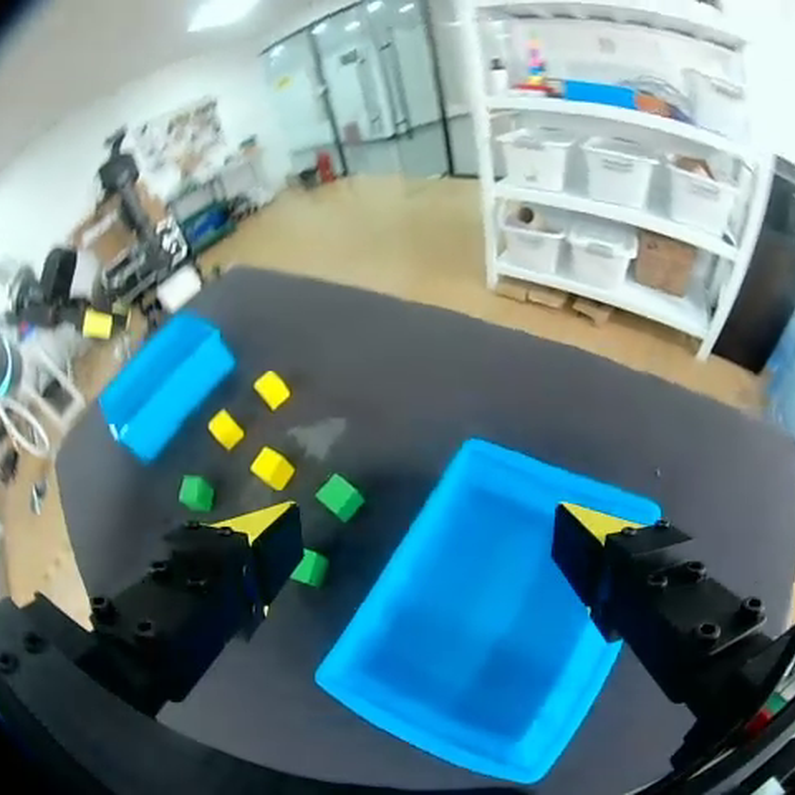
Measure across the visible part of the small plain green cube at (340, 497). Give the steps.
Physical size ≈ 3.9 cm
Edge pixels: (324, 483), (356, 511)
Size in pixels = sqrt((356 - 324)^2 + (511 - 483)^2) = 43 px
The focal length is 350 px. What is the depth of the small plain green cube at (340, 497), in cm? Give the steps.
Depth = focal length * physical size / size in pixels = 350 * 3.9 / 43 = 31.7 cm
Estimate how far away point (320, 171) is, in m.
3.591
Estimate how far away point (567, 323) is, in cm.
150.9
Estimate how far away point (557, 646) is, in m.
0.215
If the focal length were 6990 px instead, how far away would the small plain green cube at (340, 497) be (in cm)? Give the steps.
Depth = focal length * physical size / size in pixels = 6990 * 3.9 / 43 = 634.0 cm
